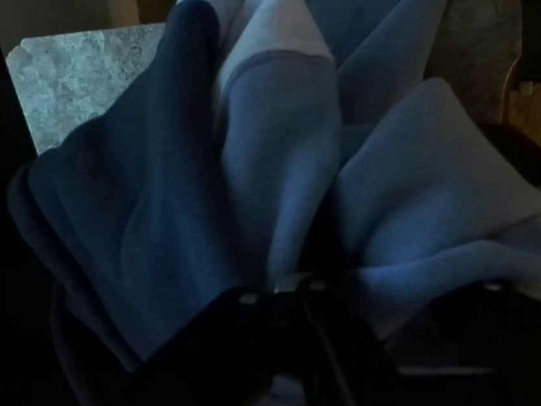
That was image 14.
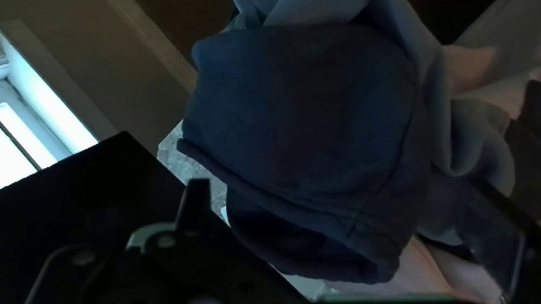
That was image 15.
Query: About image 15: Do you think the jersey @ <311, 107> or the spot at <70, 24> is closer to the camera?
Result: The jersey @ <311, 107>.
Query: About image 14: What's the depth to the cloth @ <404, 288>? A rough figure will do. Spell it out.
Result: One hundred twenty-two millimetres.
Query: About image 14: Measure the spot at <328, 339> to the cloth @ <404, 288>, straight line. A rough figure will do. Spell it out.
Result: Thirty-five millimetres.
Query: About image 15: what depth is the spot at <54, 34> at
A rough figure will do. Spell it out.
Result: One thousand one hundred twelve millimetres.
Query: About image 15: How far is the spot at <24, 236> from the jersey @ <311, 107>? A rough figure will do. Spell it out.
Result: Three hundred sixty-one millimetres.
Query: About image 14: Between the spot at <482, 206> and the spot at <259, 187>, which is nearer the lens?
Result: The spot at <482, 206>.
